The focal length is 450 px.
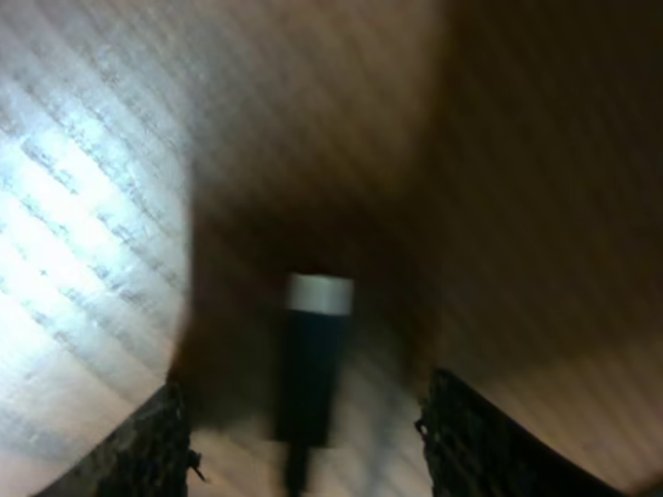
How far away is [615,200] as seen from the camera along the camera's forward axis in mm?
86

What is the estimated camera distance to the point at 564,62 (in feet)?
0.240

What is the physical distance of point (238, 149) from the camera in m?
0.072

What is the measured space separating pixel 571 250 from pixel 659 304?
0.026 meters

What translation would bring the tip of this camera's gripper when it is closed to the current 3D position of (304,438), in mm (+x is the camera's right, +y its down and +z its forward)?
(2, 10, 10)

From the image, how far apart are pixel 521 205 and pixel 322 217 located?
0.118 ft

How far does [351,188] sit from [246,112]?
2.2 centimetres

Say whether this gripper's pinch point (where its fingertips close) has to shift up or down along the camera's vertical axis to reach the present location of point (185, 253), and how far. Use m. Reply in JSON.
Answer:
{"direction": "up", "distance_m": 0.034}

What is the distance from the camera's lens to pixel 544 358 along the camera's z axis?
4.01 inches

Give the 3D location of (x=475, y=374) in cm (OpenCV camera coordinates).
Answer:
(3.1, 2.8, 10.2)

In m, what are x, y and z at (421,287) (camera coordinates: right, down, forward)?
(0.017, 0.008, 0.089)

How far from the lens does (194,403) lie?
0.096 metres

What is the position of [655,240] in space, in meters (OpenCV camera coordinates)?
(0.062, -0.001, 0.091)

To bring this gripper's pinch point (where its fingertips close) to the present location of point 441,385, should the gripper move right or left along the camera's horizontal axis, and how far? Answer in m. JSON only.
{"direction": "right", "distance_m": 0.030}

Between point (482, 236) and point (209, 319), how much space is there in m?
0.054

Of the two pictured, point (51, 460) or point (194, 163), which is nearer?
point (194, 163)

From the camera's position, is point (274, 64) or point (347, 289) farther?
point (347, 289)

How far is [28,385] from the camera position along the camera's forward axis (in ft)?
0.289

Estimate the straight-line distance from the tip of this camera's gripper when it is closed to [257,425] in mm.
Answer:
12

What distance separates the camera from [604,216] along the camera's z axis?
0.285ft

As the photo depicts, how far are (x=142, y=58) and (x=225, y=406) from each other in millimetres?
72

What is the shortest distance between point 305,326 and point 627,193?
0.064 meters

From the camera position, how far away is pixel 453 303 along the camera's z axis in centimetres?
9.2

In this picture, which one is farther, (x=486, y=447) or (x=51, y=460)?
(x=51, y=460)

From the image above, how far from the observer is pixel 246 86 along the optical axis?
0.068 meters
